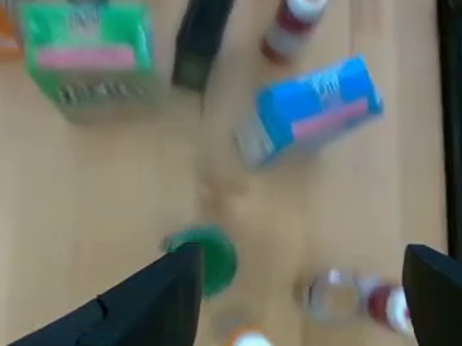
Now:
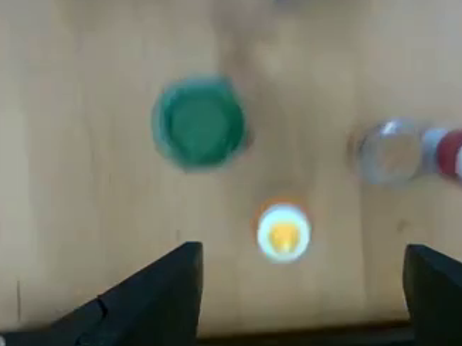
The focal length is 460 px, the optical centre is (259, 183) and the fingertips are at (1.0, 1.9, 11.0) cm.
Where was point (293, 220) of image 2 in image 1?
out of view
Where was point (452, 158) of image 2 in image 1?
[383, 303]
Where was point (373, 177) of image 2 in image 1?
[316, 316]
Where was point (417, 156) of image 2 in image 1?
[355, 300]
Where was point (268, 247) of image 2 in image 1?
out of view
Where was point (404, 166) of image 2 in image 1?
[344, 307]
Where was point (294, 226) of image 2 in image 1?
out of view
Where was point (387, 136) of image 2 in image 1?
[332, 282]
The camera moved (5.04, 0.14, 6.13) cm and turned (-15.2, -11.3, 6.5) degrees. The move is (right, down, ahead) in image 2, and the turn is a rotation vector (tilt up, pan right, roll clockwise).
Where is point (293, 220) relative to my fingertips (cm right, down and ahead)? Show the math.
Match in image 1: out of view, so can't triangulate
Depth by eye ~ 23.3 cm
Right of the camera = (x - centre x) * depth / focal length = (293 - 259) * 23.3 / 460 = 1.7 cm
Down from the camera = (y - centre y) * depth / focal length = (220 - 183) * 23.3 / 460 = 1.9 cm
Offset = (right, down, depth) - fingertips = (1.7, 1.9, 23.3) - (1.0, 1.9, 11.0) = (0.7, 0.0, 12.3) cm
Is that point where the fingertips would close? no
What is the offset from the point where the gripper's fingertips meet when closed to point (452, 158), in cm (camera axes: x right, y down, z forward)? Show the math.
Match in image 1: (383, 303)
Lens distortion: small
With the camera's turn undone = (383, 303) rotated by (15.2, 11.3, -6.5) degrees = (489, 162)
Shift in x = 489 - 452 = 37 px
Pixels from centre = 489 - 259 = 230 px
Depth = (focal length * move right - pixels from centre * move ahead) / shift = (460 * 5.04 - 230 * 6.13) / 37 = (2318.4 - 1409.9) / 37 = 908.5 / 37 = 24.6 cm
Right of the camera = (x - centre x) * depth / focal length = (452 - 259) * 24.6 / 460 = 10.3 cm
Down from the camera = (y - centre y) * depth / focal length = (158 - 183) * 24.6 / 460 = -1.3 cm
Offset = (right, down, depth) - fingertips = (10.3, -1.3, 24.6) - (1.0, 1.9, 11.0) = (9.3, -3.2, 13.6) cm
Is that point where the fingertips would close? no
